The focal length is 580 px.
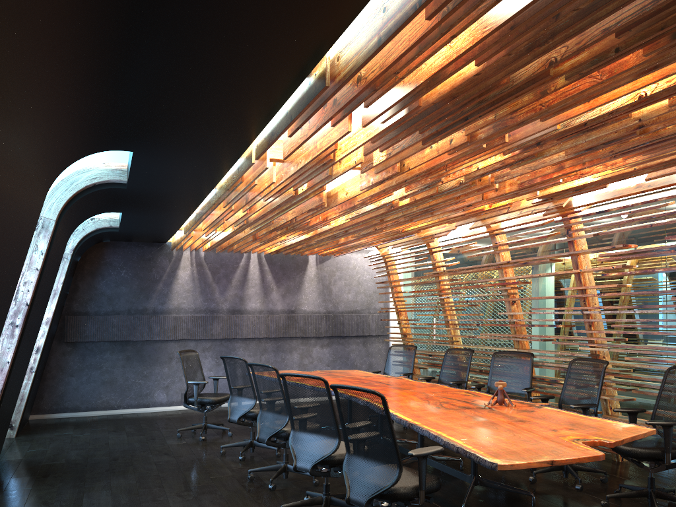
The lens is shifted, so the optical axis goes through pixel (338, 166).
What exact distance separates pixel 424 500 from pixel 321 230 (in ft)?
16.8

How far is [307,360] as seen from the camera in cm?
1153

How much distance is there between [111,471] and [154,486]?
0.92 meters

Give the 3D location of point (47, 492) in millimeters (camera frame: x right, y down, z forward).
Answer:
(-2734, 3060, 5443)

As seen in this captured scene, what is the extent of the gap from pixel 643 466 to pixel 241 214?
495 centimetres

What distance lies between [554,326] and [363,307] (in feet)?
19.4

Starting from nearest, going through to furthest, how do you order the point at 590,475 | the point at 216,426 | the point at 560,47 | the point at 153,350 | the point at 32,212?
the point at 560,47
the point at 32,212
the point at 590,475
the point at 216,426
the point at 153,350

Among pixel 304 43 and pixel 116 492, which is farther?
pixel 116 492

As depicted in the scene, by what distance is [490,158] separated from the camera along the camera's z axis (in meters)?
5.01

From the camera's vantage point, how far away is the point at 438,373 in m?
10.9

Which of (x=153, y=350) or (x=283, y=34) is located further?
(x=153, y=350)

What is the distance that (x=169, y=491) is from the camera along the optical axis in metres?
5.41

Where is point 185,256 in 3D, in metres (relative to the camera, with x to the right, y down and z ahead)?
(-2.92, 1.73, 11.13)

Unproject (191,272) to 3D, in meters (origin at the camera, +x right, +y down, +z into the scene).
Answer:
(-2.80, 2.04, 11.10)

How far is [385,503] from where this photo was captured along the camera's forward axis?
12.6 feet

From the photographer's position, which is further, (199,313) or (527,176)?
(199,313)

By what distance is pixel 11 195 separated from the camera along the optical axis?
135 inches

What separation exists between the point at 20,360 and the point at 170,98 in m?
3.92

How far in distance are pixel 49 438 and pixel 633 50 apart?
8626 millimetres

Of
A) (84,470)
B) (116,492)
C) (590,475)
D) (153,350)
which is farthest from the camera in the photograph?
(153,350)

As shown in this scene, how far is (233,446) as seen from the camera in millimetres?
6880

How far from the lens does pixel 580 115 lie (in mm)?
3997

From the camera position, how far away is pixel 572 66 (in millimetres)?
3150
